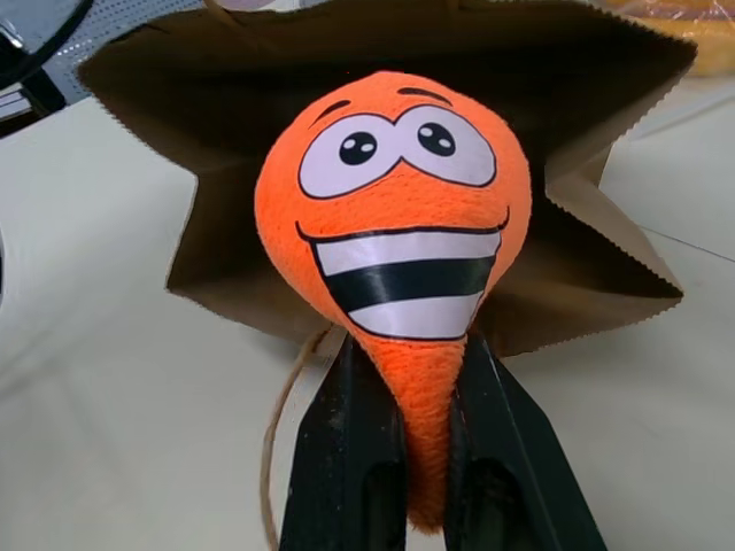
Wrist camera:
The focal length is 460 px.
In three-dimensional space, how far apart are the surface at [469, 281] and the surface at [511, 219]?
approximately 0.019 m
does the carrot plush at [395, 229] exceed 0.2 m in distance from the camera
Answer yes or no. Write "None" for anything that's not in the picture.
no
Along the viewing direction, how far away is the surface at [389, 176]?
approximately 0.080 m
